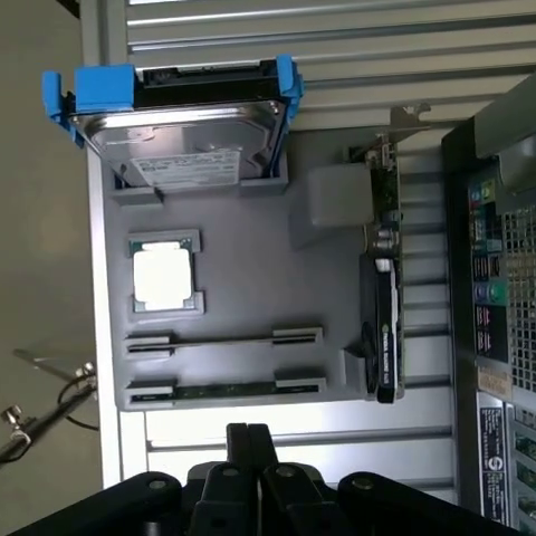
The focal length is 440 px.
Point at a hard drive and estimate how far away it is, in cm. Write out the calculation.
Position in the image: (173, 128)
Opposite edges: (70, 132), (290, 120)
Size in the image = sqrt((290 - 70)^2 + (132 - 120)^2) = 220 px
Physical size ≈ 11.0 cm
Distance = focal length * physical size / size in the image = 440 * 11.0 / 220 = 22.0 cm
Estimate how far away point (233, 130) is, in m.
0.215
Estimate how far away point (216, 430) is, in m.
0.344
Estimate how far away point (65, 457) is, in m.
1.194
